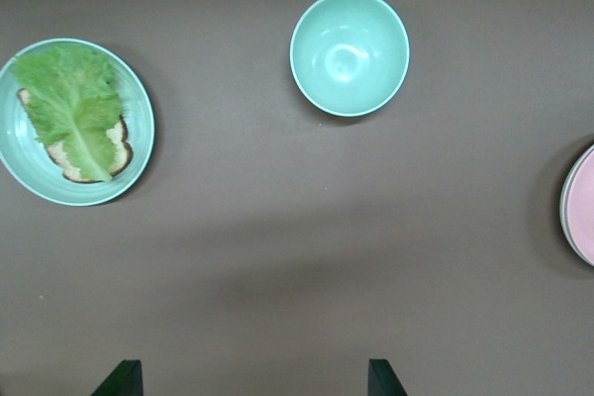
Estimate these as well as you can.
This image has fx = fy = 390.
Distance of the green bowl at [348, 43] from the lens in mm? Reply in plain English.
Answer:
The green bowl at [348, 43] sits about 465 millimeters away.
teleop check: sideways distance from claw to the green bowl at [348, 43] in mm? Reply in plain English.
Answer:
Maybe 93 millimeters to the right.
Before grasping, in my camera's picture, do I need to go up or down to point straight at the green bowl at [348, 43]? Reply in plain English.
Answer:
Head up to aim at the green bowl at [348, 43].
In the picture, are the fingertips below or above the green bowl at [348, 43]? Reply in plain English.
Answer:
In the picture, the fingertips are below the green bowl at [348, 43].
